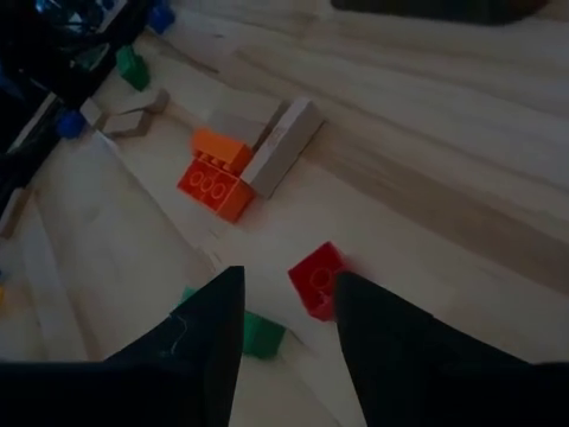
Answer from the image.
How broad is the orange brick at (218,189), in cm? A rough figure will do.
3 centimetres
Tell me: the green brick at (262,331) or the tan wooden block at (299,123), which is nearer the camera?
The green brick
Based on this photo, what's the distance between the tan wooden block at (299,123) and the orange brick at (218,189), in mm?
79 millimetres
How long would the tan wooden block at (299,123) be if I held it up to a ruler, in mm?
76 millimetres
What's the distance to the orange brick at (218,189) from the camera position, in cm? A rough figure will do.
30 centimetres
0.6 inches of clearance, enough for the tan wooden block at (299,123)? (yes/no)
No
